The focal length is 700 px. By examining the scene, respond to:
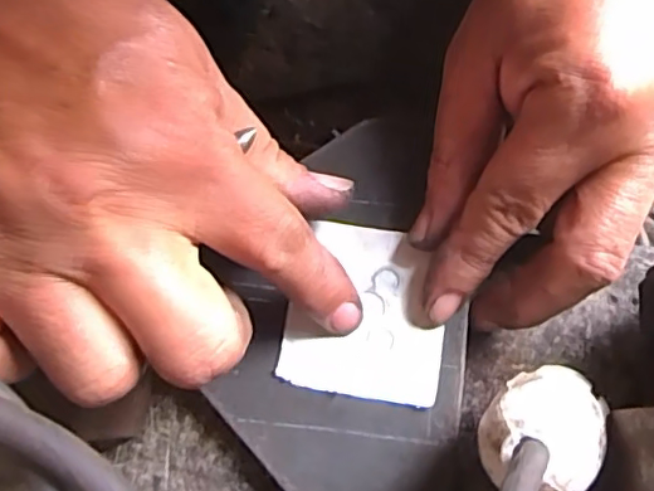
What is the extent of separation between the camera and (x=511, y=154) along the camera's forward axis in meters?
0.21

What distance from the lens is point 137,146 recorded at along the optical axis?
0.580 feet

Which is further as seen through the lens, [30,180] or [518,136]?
[518,136]

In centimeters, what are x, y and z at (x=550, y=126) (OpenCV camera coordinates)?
(6.5, -3.4, 19.6)

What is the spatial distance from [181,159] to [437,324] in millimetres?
105

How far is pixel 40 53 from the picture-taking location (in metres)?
0.18

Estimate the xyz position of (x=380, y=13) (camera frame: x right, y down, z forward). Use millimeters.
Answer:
(49, -206, 616)

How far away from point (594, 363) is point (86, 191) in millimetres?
174

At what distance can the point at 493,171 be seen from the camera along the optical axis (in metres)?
0.21

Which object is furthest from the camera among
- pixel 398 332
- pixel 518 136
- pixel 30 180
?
pixel 398 332

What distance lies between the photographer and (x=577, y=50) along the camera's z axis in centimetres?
18.9

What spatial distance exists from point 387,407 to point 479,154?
90mm

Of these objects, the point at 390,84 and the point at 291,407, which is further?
the point at 390,84

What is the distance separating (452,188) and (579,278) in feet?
0.17

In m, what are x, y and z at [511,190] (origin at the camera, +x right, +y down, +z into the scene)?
(0.056, -0.017, 0.208)

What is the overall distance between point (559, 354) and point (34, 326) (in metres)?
0.17

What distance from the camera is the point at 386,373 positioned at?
9.38 inches

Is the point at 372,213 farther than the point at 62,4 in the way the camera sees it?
Yes

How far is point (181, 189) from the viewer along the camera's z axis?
0.602ft

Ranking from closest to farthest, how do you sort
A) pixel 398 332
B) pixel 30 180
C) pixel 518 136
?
1. pixel 30 180
2. pixel 518 136
3. pixel 398 332

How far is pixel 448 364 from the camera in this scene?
0.23 m

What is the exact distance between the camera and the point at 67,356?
0.18 m
